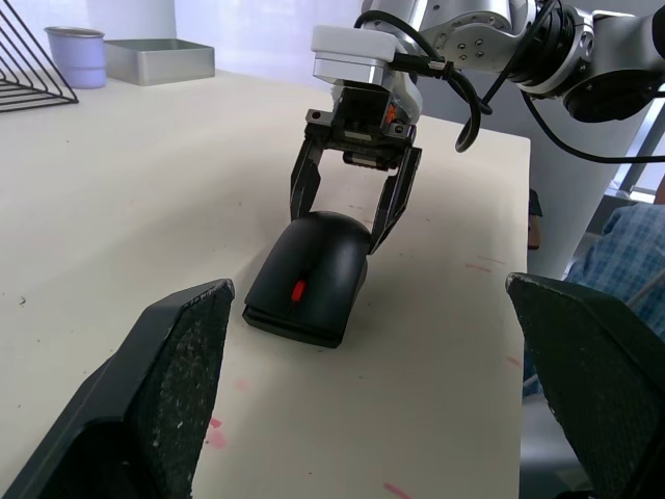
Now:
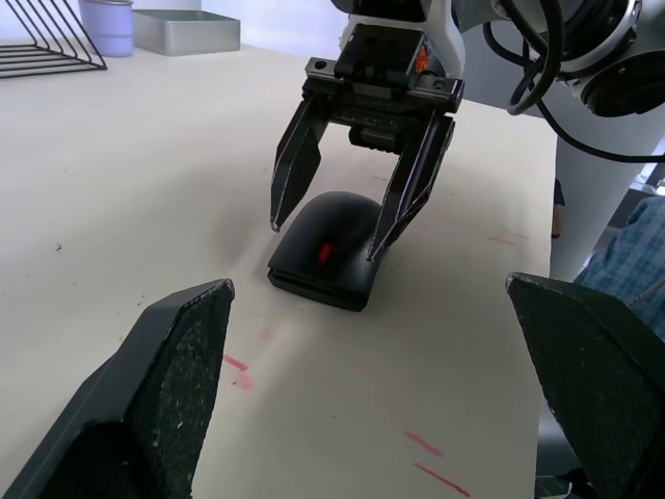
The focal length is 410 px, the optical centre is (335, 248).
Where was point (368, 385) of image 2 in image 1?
[344, 430]
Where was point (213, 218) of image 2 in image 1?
[185, 257]
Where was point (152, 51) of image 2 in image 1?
[125, 81]
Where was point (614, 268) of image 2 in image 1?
[593, 278]
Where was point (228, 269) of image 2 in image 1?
hidden
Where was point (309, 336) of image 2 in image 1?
[283, 380]
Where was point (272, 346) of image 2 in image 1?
[245, 394]
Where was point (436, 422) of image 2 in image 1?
[415, 466]
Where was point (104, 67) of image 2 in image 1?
[75, 100]
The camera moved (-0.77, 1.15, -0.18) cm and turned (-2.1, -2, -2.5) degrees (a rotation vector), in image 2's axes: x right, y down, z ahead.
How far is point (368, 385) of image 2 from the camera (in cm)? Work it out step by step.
Match in image 1: (344, 430)
Lens distortion: small
With the camera's turn undone = (344, 430) rotated by (2.1, 2, 2.5) degrees = (351, 413)
Shift in y = 413 − 385 = 28 px
Pixels from centre = 413 − 248 = 165 px
Depth = (focal length × move down − pixels from centre × move ahead) / shift = (410 × 1.15 − 165 × (-0.18)) / 28 = (471.5 − (-29.7)) / 28 = 501.2 / 28 = 17.9 cm
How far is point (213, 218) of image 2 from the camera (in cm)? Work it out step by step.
Match in image 1: (185, 257)
Lens distortion: small
With the camera's turn undone = (185, 257) rotated by (2.1, 2, 2.5) degrees = (201, 236)
Shift in y = 236 − 218 = 18 px
Pixels from centre = 236 − 248 = -12 px
Depth = (focal length × move down − pixels from centre × move ahead) / shift = (410 × 1.15 − (-12) × (-0.18)) / 18 = (471.5 − 2.16) / 18 = 469.34 / 18 = 26.1 cm
